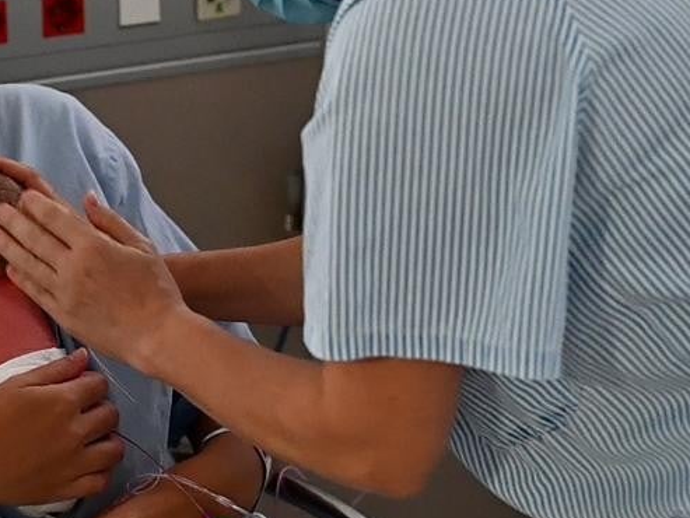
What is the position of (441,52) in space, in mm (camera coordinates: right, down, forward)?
(63, -135, 1162)

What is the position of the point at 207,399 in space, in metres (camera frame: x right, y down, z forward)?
(-0.11, 0.11, 1.36)

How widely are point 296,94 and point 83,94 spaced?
317 millimetres

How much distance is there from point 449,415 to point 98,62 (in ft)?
4.07

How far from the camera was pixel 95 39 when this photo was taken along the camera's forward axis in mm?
2354

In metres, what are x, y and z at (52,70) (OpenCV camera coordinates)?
(-0.39, -0.25, 2.34)

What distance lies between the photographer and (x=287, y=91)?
2.51 meters

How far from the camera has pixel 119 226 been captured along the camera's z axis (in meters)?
1.63

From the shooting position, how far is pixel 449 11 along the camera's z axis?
3.84 feet

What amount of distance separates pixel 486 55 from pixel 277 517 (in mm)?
1625

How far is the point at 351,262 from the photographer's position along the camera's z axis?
3.90ft

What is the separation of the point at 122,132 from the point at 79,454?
0.91 meters

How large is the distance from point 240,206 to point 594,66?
139 cm

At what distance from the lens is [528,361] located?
1.18 meters

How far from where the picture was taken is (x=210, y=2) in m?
2.39

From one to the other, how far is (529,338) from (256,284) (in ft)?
1.91

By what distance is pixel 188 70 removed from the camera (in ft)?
7.96

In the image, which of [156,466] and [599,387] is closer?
[599,387]

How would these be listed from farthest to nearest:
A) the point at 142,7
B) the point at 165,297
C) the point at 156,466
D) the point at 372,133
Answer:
the point at 142,7
the point at 156,466
the point at 165,297
the point at 372,133

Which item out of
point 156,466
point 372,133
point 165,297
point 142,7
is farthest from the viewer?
point 142,7

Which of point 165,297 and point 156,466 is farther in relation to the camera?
point 156,466

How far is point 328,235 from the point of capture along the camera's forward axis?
119cm
